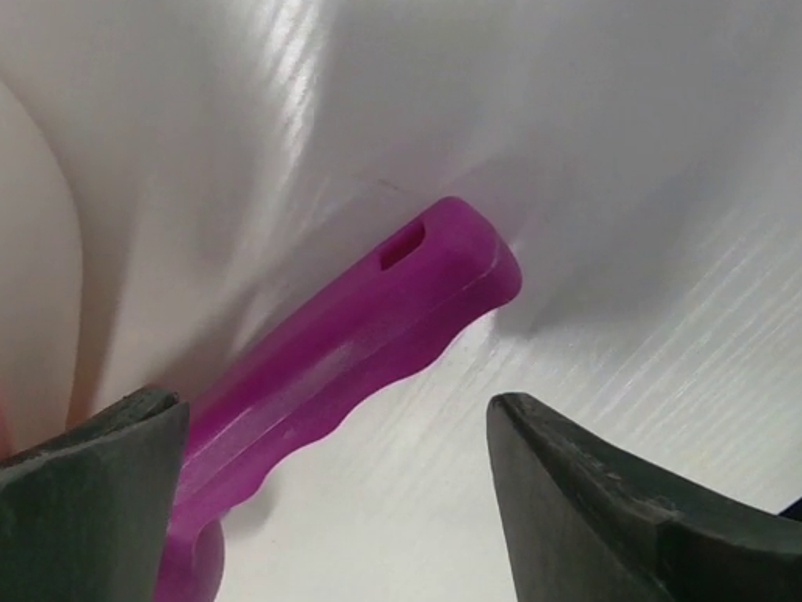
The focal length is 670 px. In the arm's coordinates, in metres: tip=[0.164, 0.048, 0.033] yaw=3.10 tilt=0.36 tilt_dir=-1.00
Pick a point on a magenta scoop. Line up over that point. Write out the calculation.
Magenta scoop: pixel (361, 343)
Spot straight below the gripper: (335, 404)
Offset right in the picture ≈ 0.005 m
Offset up in the picture ≈ 0.016 m
Picture right, in the arm's axes = (cos(yaw), sin(yaw)) = (cos(3.10), sin(3.10)) = (-0.999, 0.042)
Picture up, in the arm's axes = (-sin(yaw), cos(yaw)) = (-0.042, -0.999)
Move = offset right × picture right + offset up × picture up = 0.005 × (-0.999, 0.042) + 0.016 × (-0.042, -0.999) = (-0.006, -0.016) m
Target = tip + move = (0.164, 0.048) + (-0.006, -0.016) = (0.158, 0.032) m
Distance to move = √((-0.006)² + (-0.016)²) = 0.017 m
Already lined up (within 0.02 m)? 0.017 < 0.02, so yes
